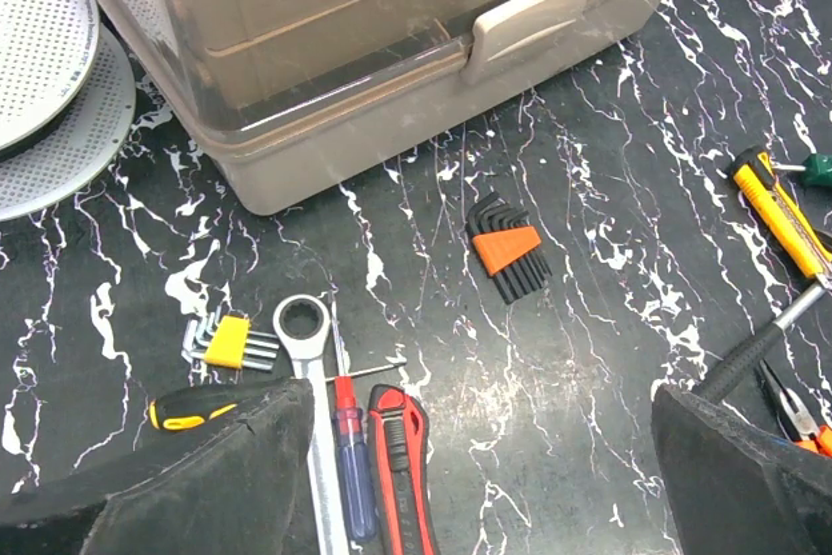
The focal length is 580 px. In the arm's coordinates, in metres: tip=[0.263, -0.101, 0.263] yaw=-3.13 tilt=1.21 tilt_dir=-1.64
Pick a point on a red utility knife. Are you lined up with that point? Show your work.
Red utility knife: pixel (399, 420)
Where the gripper would land if it went straight down: (406, 470)
Error right in the image ~ -0.006 m
Error up in the image ~ 0.031 m
Image right, in the arm's axes = (cos(yaw), sin(yaw)) = (cos(-3.13), sin(-3.13)) = (-1.000, -0.012)
Image up, in the arm's axes = (-sin(yaw), cos(yaw)) = (0.012, -1.000)
Move = error right * image right + error up * image up = -0.006 * (-1.000, -0.012) + 0.031 * (0.012, -1.000) = (0.006, -0.031) m
Target = tip + move = (0.263, -0.101) + (0.006, -0.031) = (0.269, -0.132) m
Length of the move = sqrt(0.006**2 + (-0.031)**2) = 0.032 m
Lined up (within 0.02 m)? 0.032 >= 0.02, so no
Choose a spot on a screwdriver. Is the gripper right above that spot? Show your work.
Screwdriver: pixel (348, 412)
Where the gripper would land if it went straight down: (406, 470)
Error right in the image ~ -0.039 m
Error up in the image ~ 0.035 m
Image right, in the arm's axes = (cos(yaw), sin(yaw)) = (cos(-3.13), sin(-3.13)) = (-1.000, -0.012)
Image up, in the arm's axes = (-sin(yaw), cos(yaw)) = (0.012, -1.000)
Move = error right * image right + error up * image up = -0.039 * (-1.000, -0.012) + 0.035 * (0.012, -1.000) = (0.039, -0.035) m
Target = tip + move = (0.263, -0.101) + (0.039, -0.035) = (0.302, -0.136) m
Length of the move = sqrt(0.039**2 + (-0.035)**2) = 0.052 m
Lined up (within 0.02 m)? 0.052 >= 0.02, so no
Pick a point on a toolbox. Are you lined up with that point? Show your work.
Toolbox: pixel (310, 86)
Where the gripper would land if it went straight down: (406, 470)
Error right in the image ~ -0.071 m
Error up in the image ~ 0.193 m
Image right, in the arm's axes = (cos(yaw), sin(yaw)) = (cos(-3.13), sin(-3.13)) = (-1.000, -0.012)
Image up, in the arm's axes = (-sin(yaw), cos(yaw)) = (0.012, -1.000)
Move = error right * image right + error up * image up = -0.071 * (-1.000, -0.012) + 0.193 * (0.012, -1.000) = (0.073, -0.192) m
Target = tip + move = (0.263, -0.101) + (0.073, -0.192) = (0.336, -0.293) m
Length of the move = sqrt(0.073**2 + (-0.192)**2) = 0.205 m
Lined up (within 0.02 m)? 0.205 >= 0.02, so no
